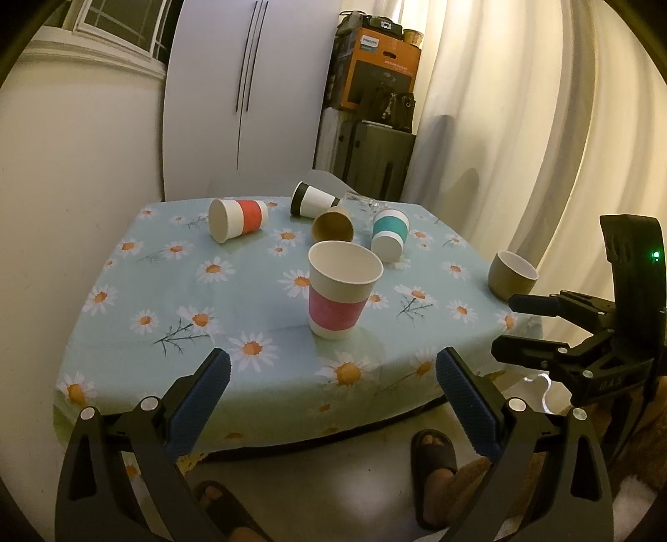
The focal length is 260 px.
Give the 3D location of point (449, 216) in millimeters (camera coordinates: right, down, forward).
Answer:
(541, -299, 1114)

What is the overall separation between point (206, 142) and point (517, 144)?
1.609 metres

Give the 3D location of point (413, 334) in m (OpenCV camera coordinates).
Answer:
(0.098, 0.069, 0.310)

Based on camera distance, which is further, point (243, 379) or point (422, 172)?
point (422, 172)

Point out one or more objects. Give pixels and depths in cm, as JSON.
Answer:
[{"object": "brown cup", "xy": [334, 225], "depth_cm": 43.4}, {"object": "daisy cloth", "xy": [188, 300], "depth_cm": 28.8}, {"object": "brown mug", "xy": [513, 275], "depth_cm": 37.2}, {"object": "red-banded cup", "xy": [238, 219], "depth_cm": 38.8}, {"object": "white cabinet", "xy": [246, 96], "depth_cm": 117.3}, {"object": "black-banded cup", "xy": [311, 200], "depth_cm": 49.6}]

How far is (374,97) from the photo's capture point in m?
1.070

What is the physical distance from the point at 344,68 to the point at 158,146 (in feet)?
3.922

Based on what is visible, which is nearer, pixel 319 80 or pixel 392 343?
pixel 392 343

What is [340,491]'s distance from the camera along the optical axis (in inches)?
17.34

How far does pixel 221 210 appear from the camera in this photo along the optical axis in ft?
1.231

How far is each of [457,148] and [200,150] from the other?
4.648 ft

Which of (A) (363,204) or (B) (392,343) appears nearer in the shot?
(B) (392,343)

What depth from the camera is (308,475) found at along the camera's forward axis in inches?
18.30

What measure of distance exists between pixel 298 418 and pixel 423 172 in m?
1.252

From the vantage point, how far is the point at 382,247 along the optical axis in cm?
42.4

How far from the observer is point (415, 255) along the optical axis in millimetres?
484

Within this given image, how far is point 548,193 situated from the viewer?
61.3 cm

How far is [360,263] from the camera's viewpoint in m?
0.272
